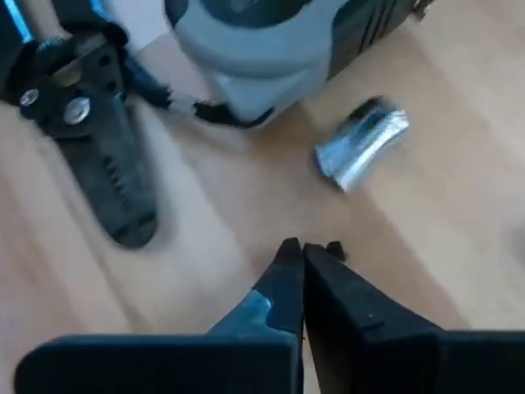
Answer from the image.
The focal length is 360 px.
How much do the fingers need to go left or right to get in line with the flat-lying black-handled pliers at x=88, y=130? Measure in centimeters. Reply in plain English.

The left/right displacement of the flat-lying black-handled pliers at x=88, y=130 relative to the tool tip is 7.0 cm left.

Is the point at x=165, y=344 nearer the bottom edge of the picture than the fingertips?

Yes.

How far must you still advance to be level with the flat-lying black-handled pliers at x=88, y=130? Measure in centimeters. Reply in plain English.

Moving straight along its axis, the tool tip reaches the level of the flat-lying black-handled pliers at x=88, y=130 after 2.0 cm.

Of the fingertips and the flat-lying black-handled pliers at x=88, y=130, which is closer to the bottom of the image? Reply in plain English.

The fingertips are nearer the bottom of the image than the flat-lying black-handled pliers at x=88, y=130.

